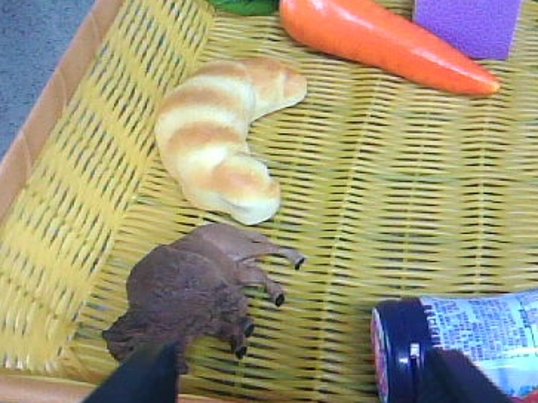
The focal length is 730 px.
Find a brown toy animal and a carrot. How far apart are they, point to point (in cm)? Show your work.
Brown toy animal: pixel (187, 285), depth ~ 31.4 cm
Carrot: pixel (328, 17), depth ~ 43.4 cm
Offset across the image ~ 16.3 cm
Depth offset = 43.4 - 31.4 = 12.0 cm
Total distance = sqrt(offset across the image**2 + depth offset**2) = sqrt(16.3**2 + 12.0**2) = 20.2 cm
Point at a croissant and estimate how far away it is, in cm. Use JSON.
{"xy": [206, 114], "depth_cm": 36.8}
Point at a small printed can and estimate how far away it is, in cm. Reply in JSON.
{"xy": [529, 342], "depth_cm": 28.0}
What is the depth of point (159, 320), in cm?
30.6
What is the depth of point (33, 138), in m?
0.319
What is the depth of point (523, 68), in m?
0.448
